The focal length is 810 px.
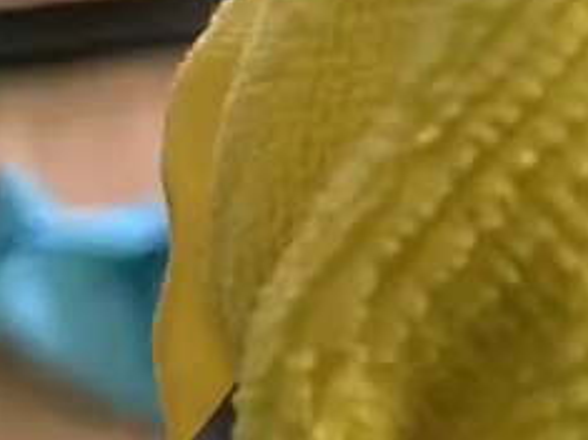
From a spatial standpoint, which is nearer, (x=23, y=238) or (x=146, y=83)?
(x=23, y=238)

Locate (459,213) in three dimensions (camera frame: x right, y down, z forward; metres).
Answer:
(0.014, 0.000, 0.068)

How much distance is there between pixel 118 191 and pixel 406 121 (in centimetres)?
43.6

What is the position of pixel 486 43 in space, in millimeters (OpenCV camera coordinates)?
(16, -15, 70)

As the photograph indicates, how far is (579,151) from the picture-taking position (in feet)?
0.22

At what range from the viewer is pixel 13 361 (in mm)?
404

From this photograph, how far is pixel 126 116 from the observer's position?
54.0 centimetres

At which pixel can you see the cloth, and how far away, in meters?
(531, 231), 0.068 meters

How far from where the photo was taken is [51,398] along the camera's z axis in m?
0.39

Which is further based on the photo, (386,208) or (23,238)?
(23,238)

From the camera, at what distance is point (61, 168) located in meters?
0.50

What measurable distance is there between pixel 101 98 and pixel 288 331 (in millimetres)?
507

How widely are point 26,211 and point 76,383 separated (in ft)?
0.31

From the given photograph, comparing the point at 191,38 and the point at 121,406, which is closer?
the point at 121,406

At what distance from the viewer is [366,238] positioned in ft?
0.23

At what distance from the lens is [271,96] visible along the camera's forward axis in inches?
3.63

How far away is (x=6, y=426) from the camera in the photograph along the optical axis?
378mm
